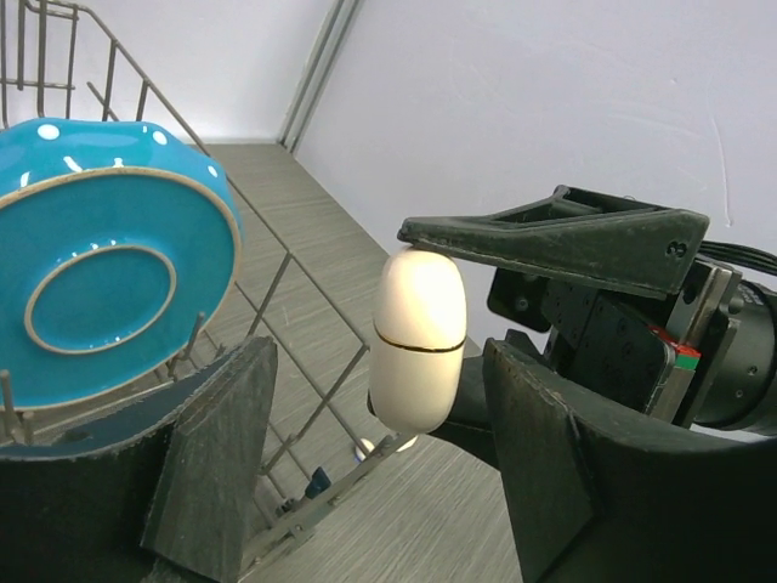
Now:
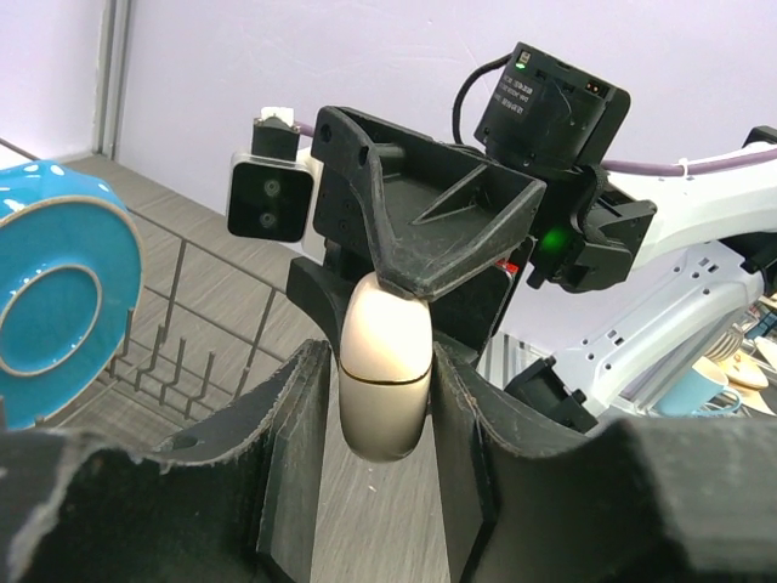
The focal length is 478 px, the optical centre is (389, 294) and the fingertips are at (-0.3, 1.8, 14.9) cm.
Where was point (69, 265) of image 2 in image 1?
[141, 247]
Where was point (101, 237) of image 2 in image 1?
[189, 225]
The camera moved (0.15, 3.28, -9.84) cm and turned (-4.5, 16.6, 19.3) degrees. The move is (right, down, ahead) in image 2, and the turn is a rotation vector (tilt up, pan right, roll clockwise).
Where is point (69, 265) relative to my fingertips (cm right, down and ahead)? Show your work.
Same point in image 1: (141, 247)
Lens distortion: small
Corrected for the turn = (141, 247) rotated by (4.5, -16.6, -19.3) degrees = (-82, 326)
Parallax in x = -82 - 69 = -151 px
Pixels from centre = -82 - 389 = -471 px
Depth = (focal length * move right - pixels from centre * move ahead) / parallax = (478 * 0.15 - (-471) * (-9.84)) / (-151) = (71.7 - 4634.64) / (-151) = -4562.94 / (-151) = 30.2 cm
Right of the camera ~ -20.5 cm
Down from the camera ~ -1.8 cm
From the fingertips = (right, down, depth) - fingertips = (-20.5, -1.8, 30.2) - (-0.3, 1.8, 14.9) = (-20.2, -3.6, 15.3) cm
Is that point where the fingertips would close? no
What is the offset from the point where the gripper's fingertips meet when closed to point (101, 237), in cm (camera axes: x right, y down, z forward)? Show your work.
Same point in image 1: (189, 225)
Lens distortion: small
Corrected for the turn = (189, 225) rotated by (4.5, -16.6, -19.3) degrees = (-25, 281)
Parallax in x = -25 - 101 = -126 px
Pixels from centre = -25 - 389 = -414 px
Depth = (focal length * move right - pixels from centre * move ahead) / parallax = (478 * 0.15 - (-414) * (-9.84)) / (-126) = (71.7 - 4073.76) / (-126) = -4002.06 / (-126) = 31.8 cm
Right of the camera ~ -19.4 cm
Down from the camera ~ -3.8 cm
From the fingertips = (right, down, depth) - fingertips = (-19.4, -3.8, 31.8) - (-0.3, 1.8, 14.9) = (-19.1, -5.6, 16.9) cm
Is that point where the fingertips would close? no
